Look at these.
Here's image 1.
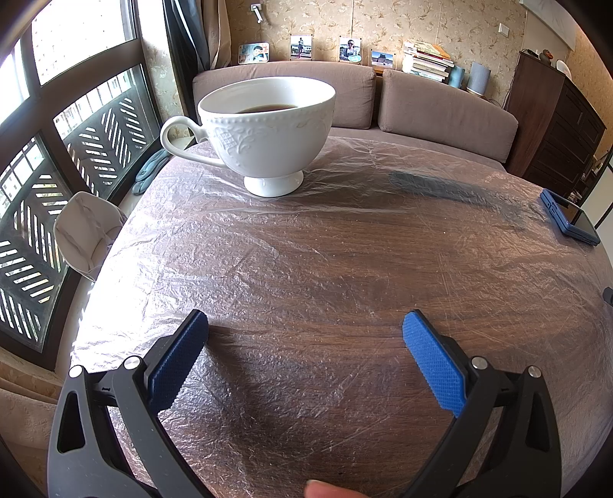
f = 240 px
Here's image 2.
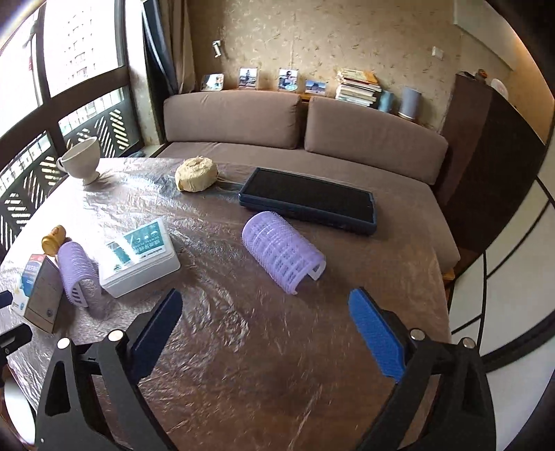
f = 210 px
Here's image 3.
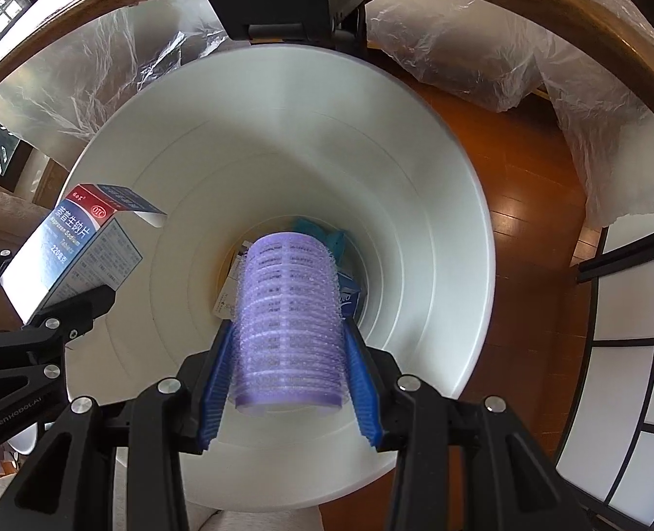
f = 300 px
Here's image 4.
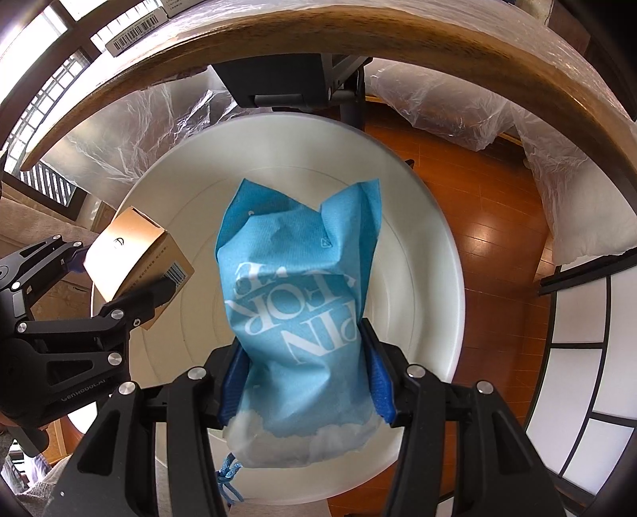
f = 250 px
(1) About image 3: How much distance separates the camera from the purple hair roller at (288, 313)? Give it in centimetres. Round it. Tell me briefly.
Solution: Around 11 cm.
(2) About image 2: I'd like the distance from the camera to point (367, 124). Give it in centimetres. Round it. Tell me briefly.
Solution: 99 cm from the camera.
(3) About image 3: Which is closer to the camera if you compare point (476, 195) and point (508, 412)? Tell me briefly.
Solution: Looks like point (508, 412).
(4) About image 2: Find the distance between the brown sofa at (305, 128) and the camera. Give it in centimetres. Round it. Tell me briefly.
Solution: Depth: 120 cm.
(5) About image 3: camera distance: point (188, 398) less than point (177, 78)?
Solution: Yes.
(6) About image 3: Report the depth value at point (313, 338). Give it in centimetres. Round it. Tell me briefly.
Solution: 10 cm or so.
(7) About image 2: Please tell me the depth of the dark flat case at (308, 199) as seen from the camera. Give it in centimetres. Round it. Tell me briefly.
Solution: The camera is 24 cm from the dark flat case at (308, 199).
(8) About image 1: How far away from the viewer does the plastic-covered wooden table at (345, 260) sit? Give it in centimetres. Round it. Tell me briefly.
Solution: The depth is 13 cm.
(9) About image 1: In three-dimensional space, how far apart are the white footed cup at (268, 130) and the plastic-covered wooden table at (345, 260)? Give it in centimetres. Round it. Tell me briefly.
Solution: 8 cm
